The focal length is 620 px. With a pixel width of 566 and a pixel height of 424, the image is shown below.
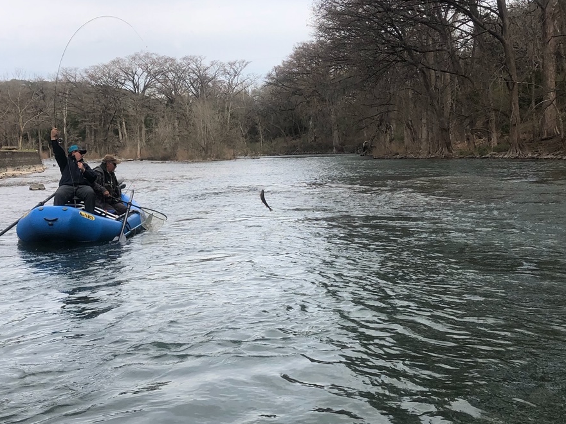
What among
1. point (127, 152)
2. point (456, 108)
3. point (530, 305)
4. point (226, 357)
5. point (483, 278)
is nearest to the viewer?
point (226, 357)

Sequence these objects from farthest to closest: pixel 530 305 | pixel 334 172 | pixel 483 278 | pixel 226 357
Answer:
pixel 334 172 > pixel 483 278 > pixel 530 305 > pixel 226 357

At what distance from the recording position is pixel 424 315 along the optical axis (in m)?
6.03

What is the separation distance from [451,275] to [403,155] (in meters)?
41.0

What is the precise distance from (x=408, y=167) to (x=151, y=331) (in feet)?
95.0

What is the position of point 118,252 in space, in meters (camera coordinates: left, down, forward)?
(2.84, 0.70, 10.62)

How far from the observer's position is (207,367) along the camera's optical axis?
193 inches

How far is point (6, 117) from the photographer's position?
73.0m

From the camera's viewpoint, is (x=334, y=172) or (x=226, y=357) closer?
(x=226, y=357)

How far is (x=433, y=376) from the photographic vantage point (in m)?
4.47

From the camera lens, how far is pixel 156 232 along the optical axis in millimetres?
13005

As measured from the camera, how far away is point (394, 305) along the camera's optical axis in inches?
255

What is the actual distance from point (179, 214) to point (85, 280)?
805 cm

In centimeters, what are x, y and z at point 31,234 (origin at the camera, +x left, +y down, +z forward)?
(442, 39, 1077)

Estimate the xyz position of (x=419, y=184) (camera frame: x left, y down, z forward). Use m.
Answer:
(-4.77, -0.97, 21.95)

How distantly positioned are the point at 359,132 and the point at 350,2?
34249mm

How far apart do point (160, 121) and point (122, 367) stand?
6734 centimetres

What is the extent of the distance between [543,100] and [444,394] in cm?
3165

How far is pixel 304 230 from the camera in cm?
1245

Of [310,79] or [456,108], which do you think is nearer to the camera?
[456,108]

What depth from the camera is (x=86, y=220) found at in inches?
431

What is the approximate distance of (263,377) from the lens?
465cm

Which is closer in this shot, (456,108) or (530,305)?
(530,305)
